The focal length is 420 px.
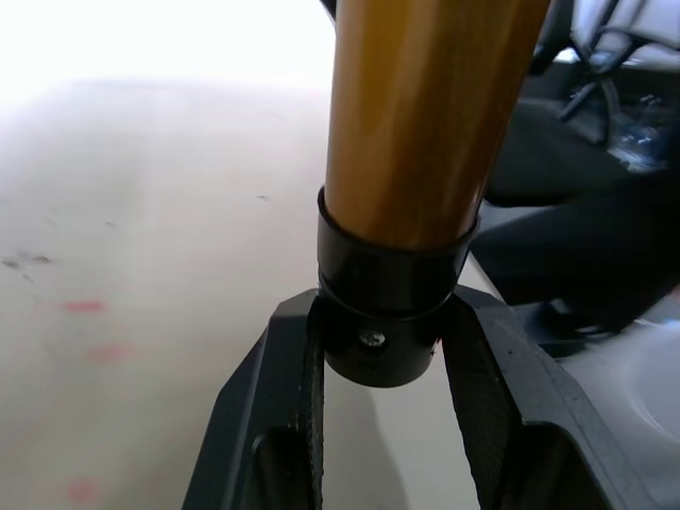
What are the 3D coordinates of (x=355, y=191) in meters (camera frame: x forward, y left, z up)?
(0.063, -0.002, 0.009)

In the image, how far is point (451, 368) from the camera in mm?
85

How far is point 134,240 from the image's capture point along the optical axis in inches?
6.12

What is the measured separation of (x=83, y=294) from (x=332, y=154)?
0.359 feet

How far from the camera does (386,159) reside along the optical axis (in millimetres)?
59

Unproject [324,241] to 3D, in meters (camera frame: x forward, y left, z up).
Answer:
(0.073, 0.002, 0.002)

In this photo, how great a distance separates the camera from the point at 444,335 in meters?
0.091

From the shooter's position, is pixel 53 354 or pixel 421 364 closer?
pixel 421 364

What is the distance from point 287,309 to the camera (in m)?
0.082

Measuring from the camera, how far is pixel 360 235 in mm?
67

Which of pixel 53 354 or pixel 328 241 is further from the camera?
pixel 53 354

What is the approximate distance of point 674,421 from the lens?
9.01 inches

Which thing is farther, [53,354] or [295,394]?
[53,354]

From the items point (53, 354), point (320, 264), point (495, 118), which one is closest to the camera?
point (495, 118)

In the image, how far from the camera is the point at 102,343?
0.121 meters

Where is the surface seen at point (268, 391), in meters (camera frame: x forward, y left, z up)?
(0.063, 0.011, -0.021)

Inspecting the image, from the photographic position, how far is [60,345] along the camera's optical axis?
0.387 feet

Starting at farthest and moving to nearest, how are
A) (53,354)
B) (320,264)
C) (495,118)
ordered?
(53,354) > (320,264) > (495,118)

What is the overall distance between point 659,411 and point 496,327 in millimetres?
237

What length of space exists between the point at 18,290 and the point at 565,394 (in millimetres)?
152

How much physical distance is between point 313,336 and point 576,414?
0.043 metres
